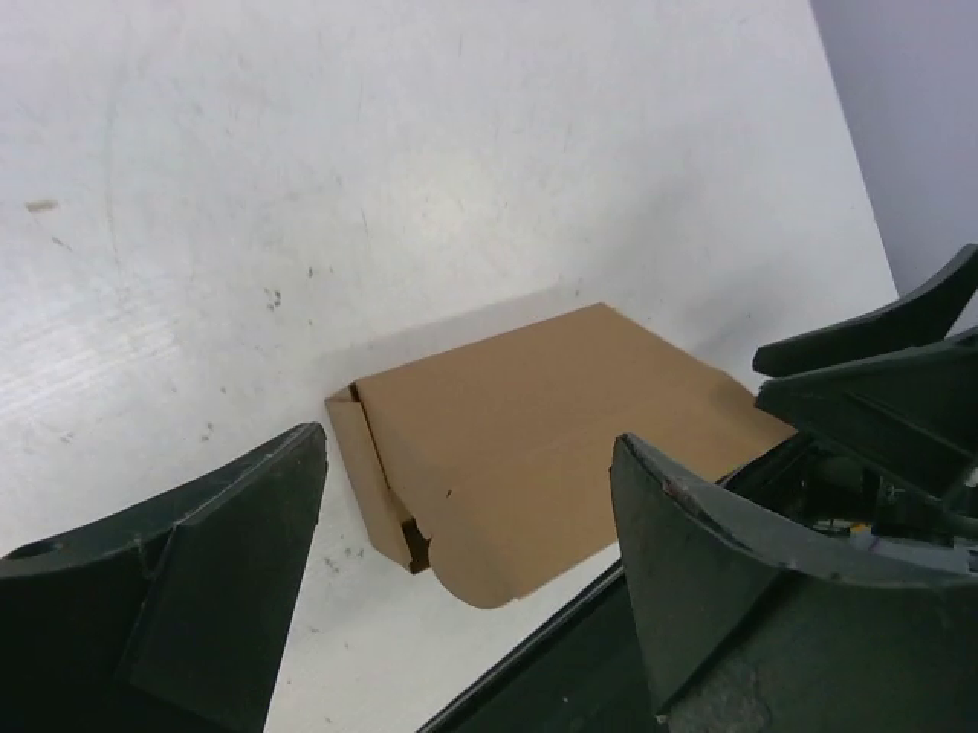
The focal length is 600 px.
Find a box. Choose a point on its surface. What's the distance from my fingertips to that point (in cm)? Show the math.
Where the fingertips would meet: at (465, 442), depth: about 14.9 cm
Box: at (477, 446), depth: about 25.9 cm
Ahead = object depth - fingertip depth = 25.9 - 14.9 = 11.0 cm
Right of the fingertips: about 0.1 cm
Down from the fingertips: about 1.4 cm
Distance = sqrt(ahead^2 + right^2 + down^2) = sqrt(11.0^2 + 0.1^2 + 1.4^2) = 11.1 cm
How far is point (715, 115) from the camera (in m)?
0.53
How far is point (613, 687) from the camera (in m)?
0.43
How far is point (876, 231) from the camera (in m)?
0.65
